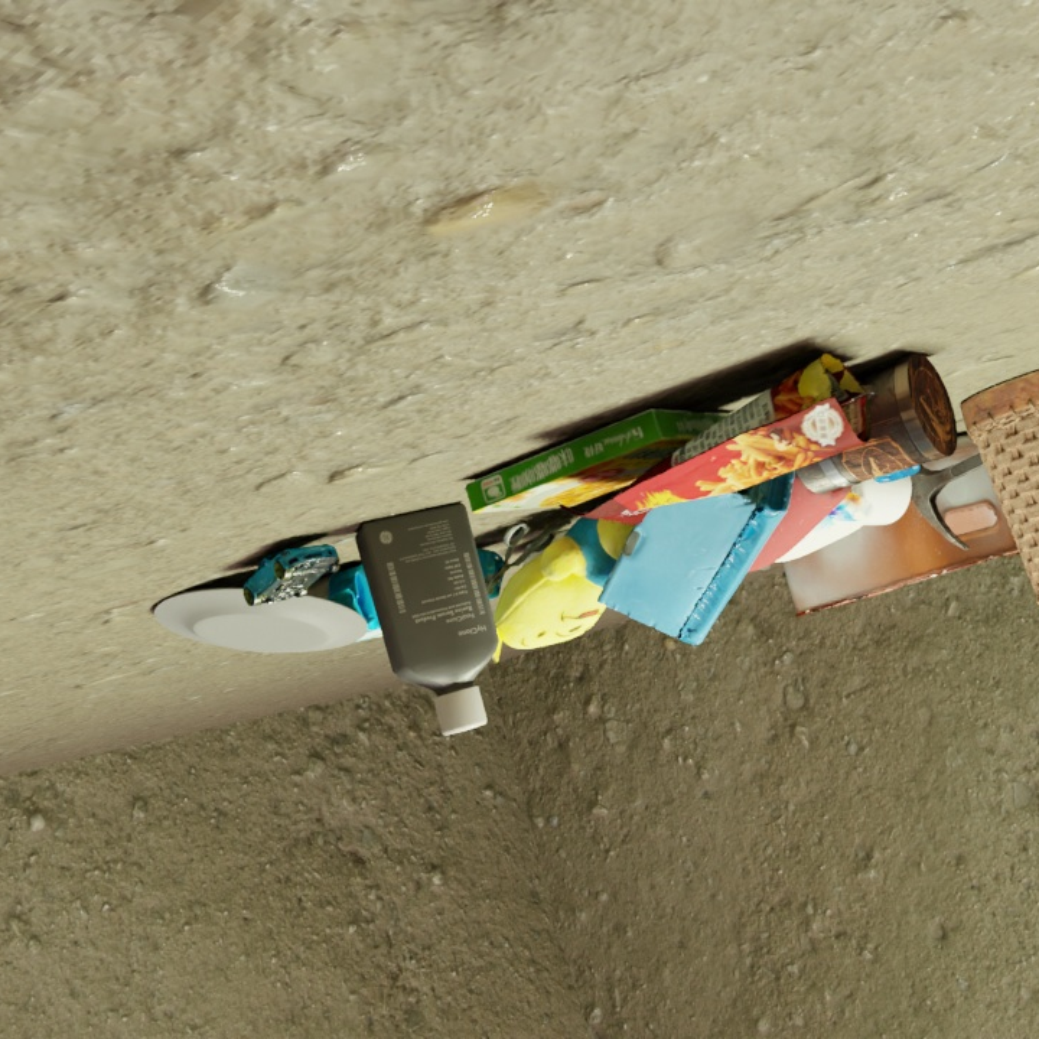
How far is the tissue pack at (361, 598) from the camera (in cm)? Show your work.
Opposite edges: (325, 598), (499, 581)
True size ≈ 16.9 cm
Apparent size = √((499 - 325)² + (598 - 581)²) = 175 px
Focal length ≈ 1320 px
Distance from the camera = focal length × true size / apparent size = 1320 × 16.9 / 175 = 127.5 cm
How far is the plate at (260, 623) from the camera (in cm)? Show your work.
Opposite edges: (152, 610), (366, 633)
True size ≈ 18.8 cm
Apparent size = √((366 - 152)² + (633 - 610)²) = 215 px
Distance from the camera = focal length × true size / apparent size = 1320 × 18.8 / 215 = 115.4 cm
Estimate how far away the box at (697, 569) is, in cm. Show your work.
Opposite edges: (791, 473), (685, 644)
True size ≈ 17.8 cm
Apparent size = √((791 - 685)² + (644 - 473)²) = 201 px
Distance from the camera = focal length × true size / apparent size = 1320 × 17.8 / 201 = 116.9 cm
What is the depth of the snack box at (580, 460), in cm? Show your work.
Opposite edges: (474, 512), (724, 415)
True size ≈ 19.9 cm
Apparent size = √((724 - 474)² + (512 - 415)²) = 268 px
Distance from the camera = focal length × true size / apparent size = 1320 × 19.9 / 268 = 98.0 cm
